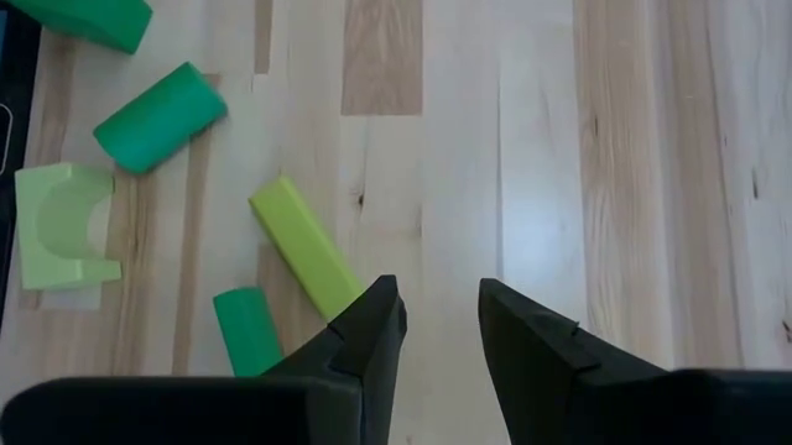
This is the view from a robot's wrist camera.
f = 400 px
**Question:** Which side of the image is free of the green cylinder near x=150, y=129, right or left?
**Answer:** right

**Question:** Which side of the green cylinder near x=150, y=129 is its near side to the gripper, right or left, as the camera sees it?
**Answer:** right

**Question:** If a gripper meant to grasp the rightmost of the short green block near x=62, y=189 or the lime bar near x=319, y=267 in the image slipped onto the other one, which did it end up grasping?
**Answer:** the short green block

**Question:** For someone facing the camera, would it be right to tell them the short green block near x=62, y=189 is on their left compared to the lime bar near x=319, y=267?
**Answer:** no

